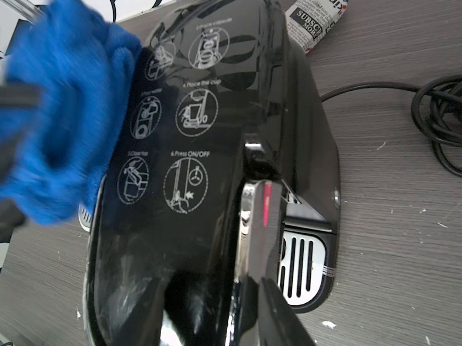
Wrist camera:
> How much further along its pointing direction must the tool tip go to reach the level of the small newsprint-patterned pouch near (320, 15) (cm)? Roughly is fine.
That'd be 29cm.
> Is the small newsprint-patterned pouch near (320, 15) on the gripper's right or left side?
Right, judging by the image.
